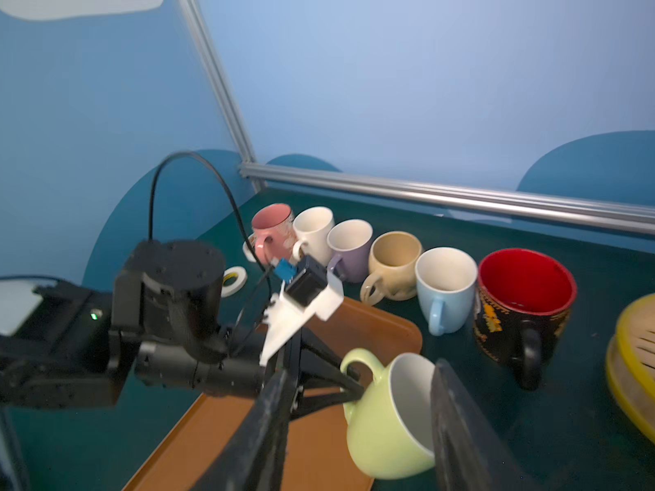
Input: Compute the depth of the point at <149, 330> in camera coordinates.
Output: About 23.6 cm.
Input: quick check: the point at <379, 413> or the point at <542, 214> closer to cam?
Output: the point at <379, 413>
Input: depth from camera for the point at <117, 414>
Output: Roughly 46.1 cm from the viewpoint.
